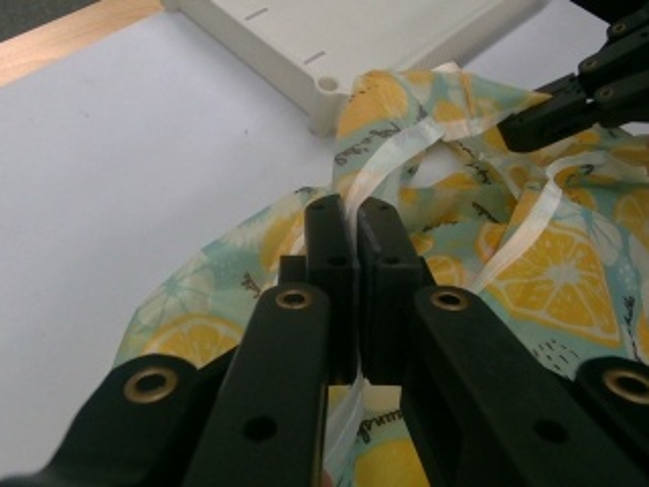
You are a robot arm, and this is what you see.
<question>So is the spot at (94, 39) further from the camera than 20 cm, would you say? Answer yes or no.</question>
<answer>Yes</answer>
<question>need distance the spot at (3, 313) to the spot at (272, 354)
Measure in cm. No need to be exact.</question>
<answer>21 cm</answer>
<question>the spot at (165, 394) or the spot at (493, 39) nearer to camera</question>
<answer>The spot at (165, 394)</answer>
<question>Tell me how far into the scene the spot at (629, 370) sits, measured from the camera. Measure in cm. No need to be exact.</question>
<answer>6 cm</answer>
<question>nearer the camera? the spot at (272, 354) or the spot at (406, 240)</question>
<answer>The spot at (272, 354)</answer>
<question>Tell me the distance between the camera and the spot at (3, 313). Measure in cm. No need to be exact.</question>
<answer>21 cm</answer>
